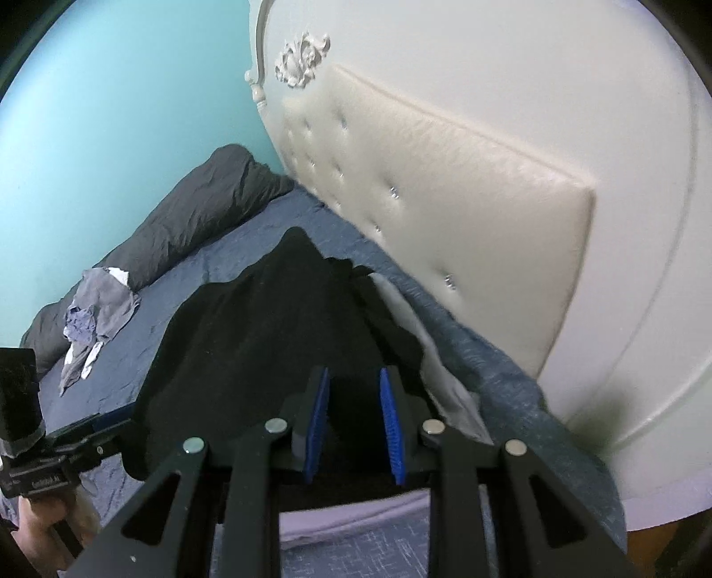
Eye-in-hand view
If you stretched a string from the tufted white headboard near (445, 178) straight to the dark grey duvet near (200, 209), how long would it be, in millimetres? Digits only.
880
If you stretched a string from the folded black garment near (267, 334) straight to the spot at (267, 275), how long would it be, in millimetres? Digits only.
72
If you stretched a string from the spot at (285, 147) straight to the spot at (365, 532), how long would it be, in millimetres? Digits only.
991
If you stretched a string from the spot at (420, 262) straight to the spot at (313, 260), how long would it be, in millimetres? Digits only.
196
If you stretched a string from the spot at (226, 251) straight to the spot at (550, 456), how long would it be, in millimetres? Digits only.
907
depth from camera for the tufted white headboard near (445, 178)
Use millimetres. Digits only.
223
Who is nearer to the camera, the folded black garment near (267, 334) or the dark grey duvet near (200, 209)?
folded black garment
